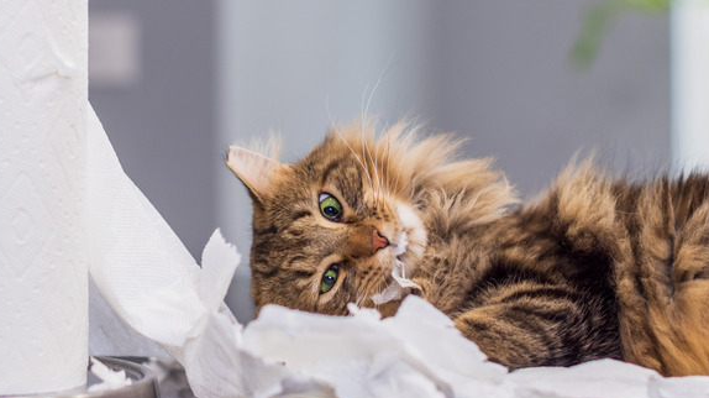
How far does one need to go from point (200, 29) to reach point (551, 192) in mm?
1471

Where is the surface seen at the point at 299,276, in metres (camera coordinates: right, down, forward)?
(-0.08, 0.11, 1.20)

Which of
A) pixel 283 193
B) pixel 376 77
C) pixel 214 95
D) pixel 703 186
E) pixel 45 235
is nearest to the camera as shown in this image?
pixel 45 235

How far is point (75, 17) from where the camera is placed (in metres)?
0.73

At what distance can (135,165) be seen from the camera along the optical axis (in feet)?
7.95

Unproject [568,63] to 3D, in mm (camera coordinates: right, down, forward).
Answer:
(1014, -640, 4040)

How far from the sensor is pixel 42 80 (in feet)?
2.24

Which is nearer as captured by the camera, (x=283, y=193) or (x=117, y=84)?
(x=283, y=193)

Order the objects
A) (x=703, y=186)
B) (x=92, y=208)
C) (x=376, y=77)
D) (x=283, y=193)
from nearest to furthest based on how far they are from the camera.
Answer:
(x=92, y=208) < (x=703, y=186) < (x=283, y=193) < (x=376, y=77)

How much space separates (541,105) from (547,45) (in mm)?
288

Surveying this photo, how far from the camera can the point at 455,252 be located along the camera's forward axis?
3.66 ft

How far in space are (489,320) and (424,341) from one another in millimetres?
233

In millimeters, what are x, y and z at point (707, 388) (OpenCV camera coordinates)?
(303, 163, 736)

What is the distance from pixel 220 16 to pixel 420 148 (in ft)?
4.09

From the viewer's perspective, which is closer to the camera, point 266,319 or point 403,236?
point 266,319

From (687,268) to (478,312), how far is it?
25 centimetres

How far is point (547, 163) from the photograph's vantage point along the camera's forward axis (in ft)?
13.5

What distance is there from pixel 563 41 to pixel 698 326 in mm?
3286

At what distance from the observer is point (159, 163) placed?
2.43 metres

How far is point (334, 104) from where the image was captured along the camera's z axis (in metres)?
3.10

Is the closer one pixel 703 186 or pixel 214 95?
pixel 703 186

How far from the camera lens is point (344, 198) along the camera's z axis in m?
1.23

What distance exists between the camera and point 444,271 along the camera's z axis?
111cm
